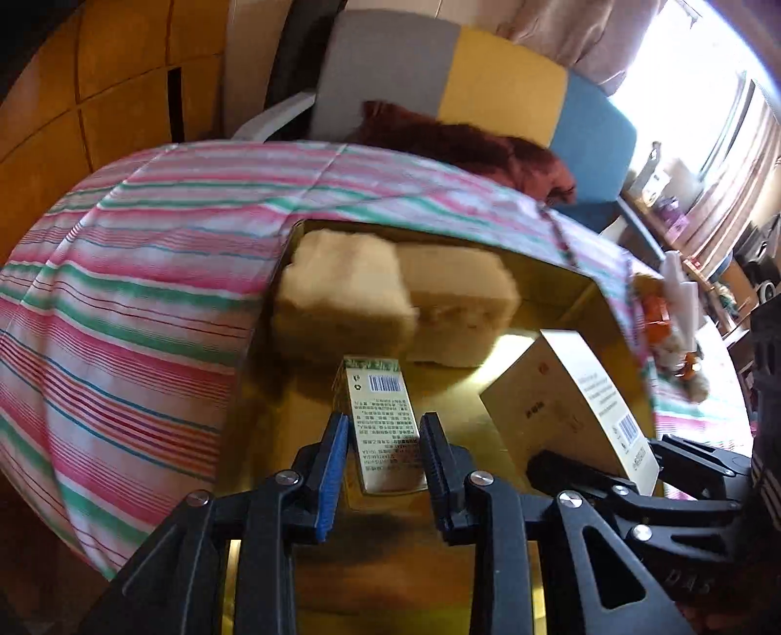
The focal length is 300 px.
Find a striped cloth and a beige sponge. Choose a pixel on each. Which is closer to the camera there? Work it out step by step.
Striped cloth: at (131, 294), depth ≈ 18.6 cm
Beige sponge: at (462, 289), depth ≈ 16.3 cm
Depths: 16.3 < 18.6
Closer: beige sponge
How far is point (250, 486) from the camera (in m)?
0.135
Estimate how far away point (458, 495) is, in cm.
7.4
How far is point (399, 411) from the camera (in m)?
0.130
